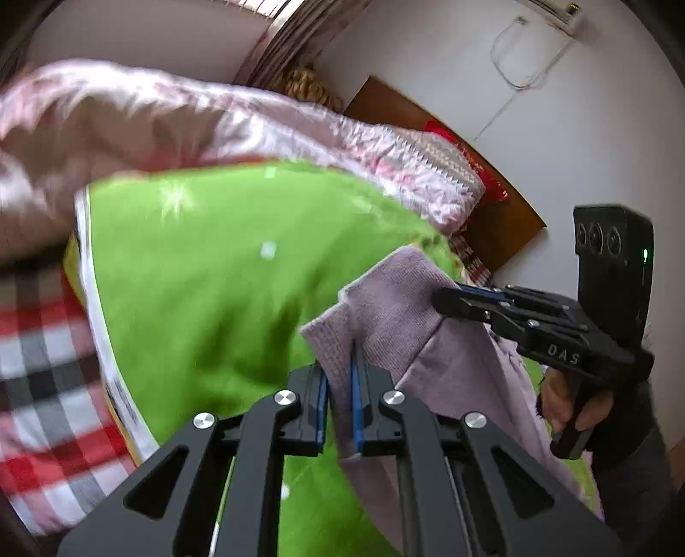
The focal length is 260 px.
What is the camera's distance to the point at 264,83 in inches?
52.91

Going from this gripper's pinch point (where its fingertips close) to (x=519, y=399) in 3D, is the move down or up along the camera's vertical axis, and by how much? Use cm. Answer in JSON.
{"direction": "down", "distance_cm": 8.4}

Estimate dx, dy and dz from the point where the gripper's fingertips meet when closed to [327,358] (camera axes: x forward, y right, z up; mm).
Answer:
(-19, -6, 1)

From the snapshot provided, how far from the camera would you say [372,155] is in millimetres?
1097

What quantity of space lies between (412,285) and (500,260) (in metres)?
1.491

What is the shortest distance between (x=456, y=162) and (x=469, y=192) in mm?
189

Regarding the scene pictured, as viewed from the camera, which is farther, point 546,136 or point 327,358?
point 546,136

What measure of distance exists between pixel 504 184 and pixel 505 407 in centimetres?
146.8

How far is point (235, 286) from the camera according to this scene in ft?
0.541

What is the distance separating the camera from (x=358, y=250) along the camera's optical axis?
235 mm

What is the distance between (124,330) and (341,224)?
203 millimetres

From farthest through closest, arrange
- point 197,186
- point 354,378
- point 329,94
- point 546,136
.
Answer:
point 329,94, point 546,136, point 197,186, point 354,378

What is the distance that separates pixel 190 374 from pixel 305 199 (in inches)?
7.69

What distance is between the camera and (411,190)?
3.234ft

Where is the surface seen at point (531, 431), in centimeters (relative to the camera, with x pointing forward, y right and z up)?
(18.7, 19.6, -15.5)

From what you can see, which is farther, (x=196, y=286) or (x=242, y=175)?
(x=242, y=175)

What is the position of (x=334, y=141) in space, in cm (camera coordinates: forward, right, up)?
(100.2, -3.1, 58.6)

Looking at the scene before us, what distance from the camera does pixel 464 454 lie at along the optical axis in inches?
2.45

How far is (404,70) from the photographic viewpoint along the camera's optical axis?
135.2 cm

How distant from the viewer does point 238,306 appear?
6.19 inches

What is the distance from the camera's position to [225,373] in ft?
0.437

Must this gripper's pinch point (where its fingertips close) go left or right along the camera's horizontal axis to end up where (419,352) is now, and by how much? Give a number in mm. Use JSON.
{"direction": "right", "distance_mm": 54}

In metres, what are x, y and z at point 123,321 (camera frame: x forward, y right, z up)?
(0.121, -0.136, -0.025)

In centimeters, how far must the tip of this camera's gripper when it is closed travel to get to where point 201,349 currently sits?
8.1

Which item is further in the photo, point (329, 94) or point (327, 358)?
point (329, 94)

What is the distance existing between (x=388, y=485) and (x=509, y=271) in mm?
1623

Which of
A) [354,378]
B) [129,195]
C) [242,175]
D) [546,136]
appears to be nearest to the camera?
[354,378]
